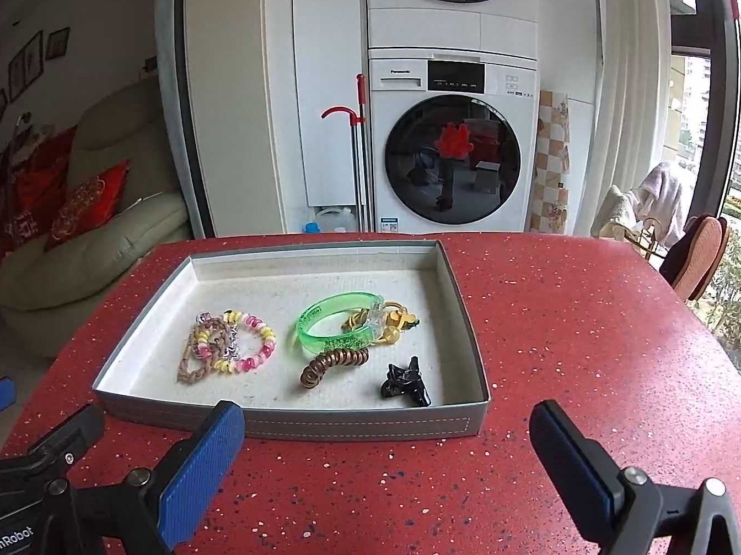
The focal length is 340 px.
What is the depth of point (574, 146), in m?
1.176
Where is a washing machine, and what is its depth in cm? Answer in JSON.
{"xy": [429, 97], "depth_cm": 99.1}
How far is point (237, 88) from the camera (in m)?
0.744
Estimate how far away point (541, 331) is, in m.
0.286
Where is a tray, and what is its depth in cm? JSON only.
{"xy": [270, 283], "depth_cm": 35.6}
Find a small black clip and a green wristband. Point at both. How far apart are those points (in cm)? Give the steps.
Small black clip: at (402, 380), depth ~ 22.4 cm
Green wristband: at (362, 335), depth ~ 24.4 cm
Offset across the image ~ 4.0 cm
Depth offset = 24.4 - 22.4 = 2.0 cm
Total distance = sqrt(offset across the image**2 + depth offset**2) = sqrt(4.0**2 + 2.0**2) = 4.5 cm
